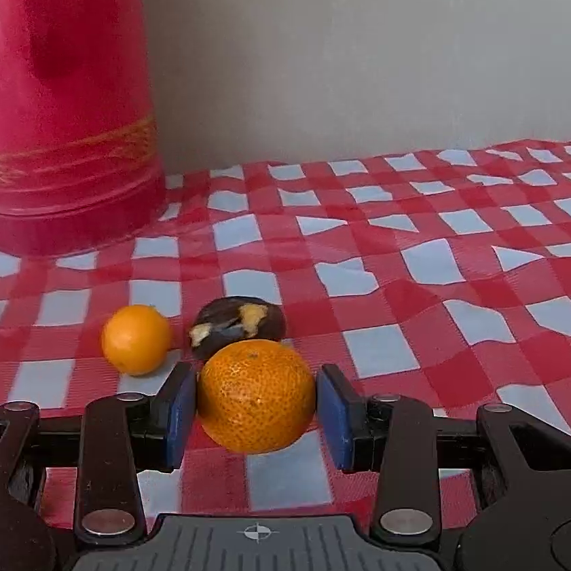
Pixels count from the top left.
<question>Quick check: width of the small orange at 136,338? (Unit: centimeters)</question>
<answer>Approximately 3.4 centimeters.</answer>
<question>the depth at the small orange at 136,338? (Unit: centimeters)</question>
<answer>Approximately 22.3 centimeters.</answer>
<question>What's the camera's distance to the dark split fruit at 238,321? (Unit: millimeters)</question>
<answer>Approximately 218 millimeters.</answer>
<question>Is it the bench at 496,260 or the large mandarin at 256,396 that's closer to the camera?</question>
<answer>The large mandarin.</answer>
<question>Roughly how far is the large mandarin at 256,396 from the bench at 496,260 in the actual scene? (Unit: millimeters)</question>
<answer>Approximately 221 millimeters.</answer>
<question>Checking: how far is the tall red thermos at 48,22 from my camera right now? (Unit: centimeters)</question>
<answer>Approximately 26.1 centimeters.</answer>
